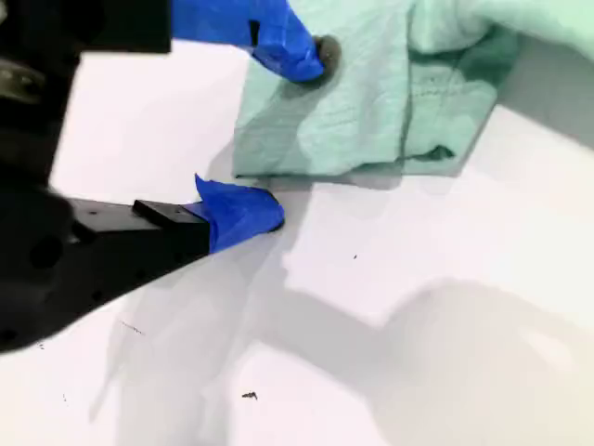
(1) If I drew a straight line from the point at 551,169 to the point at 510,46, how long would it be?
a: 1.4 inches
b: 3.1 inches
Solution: a
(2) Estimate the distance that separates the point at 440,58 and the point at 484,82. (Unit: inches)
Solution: 0.6 inches
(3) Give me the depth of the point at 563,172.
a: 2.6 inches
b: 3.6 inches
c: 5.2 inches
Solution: b
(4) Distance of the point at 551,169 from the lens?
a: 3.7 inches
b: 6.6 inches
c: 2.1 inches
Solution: a
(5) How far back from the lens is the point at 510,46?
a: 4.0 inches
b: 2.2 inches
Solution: a
